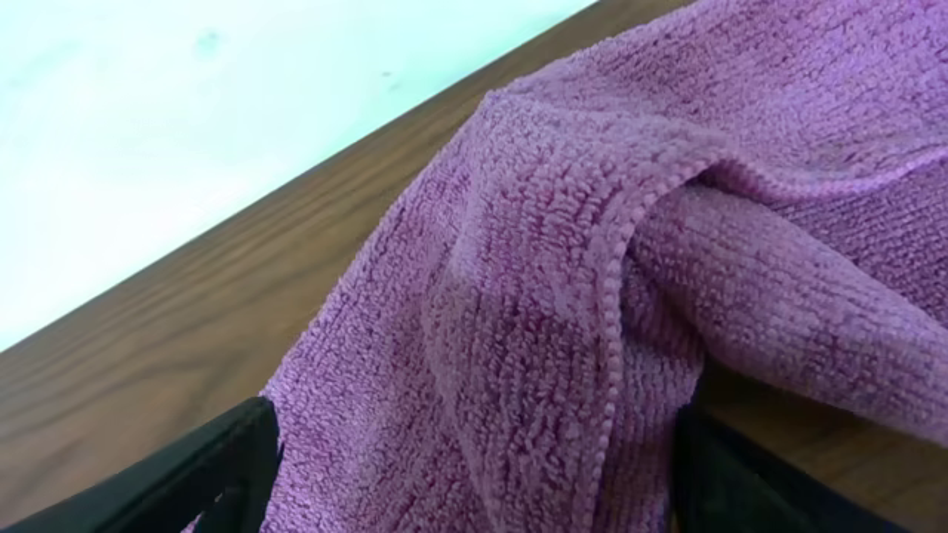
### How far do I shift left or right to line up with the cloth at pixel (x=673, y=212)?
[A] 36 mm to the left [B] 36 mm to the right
B

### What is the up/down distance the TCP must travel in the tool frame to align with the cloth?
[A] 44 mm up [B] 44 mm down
A

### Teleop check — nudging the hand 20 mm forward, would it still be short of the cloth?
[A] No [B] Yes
A

